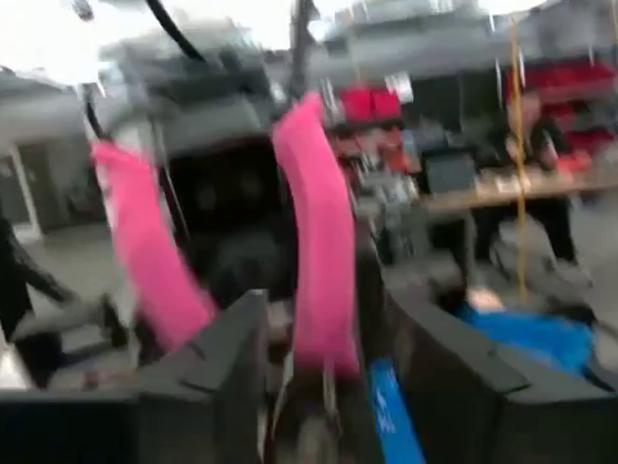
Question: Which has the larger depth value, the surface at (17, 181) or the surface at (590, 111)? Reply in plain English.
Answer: The surface at (17, 181) is deeper.

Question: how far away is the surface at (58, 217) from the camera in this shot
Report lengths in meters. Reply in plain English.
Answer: Roughly 4.62 m from the viewpoint.

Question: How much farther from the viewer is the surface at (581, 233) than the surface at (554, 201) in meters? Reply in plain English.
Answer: The surface at (581, 233) sits 0.77 m further back.

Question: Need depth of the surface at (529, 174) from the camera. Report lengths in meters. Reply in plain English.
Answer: Depth: 2.36 m.

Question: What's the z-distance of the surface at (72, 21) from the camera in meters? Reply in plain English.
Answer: About 3.42 m.

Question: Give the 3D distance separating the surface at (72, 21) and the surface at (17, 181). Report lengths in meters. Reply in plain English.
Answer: Around 1.99 m, point to point.

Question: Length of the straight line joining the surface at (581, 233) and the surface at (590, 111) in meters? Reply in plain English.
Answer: Roughly 0.99 m in a straight line.

